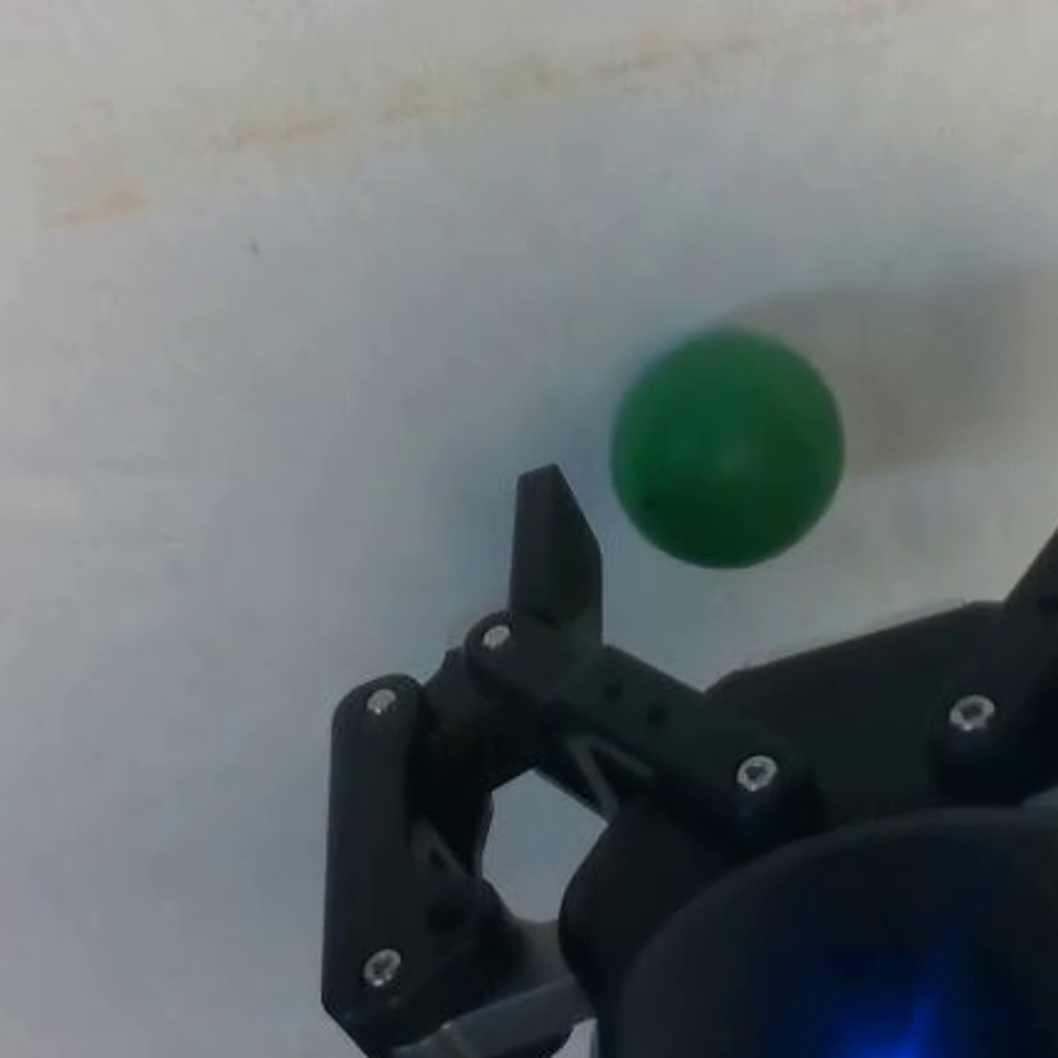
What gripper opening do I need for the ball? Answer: Around 4.2 centimetres across.
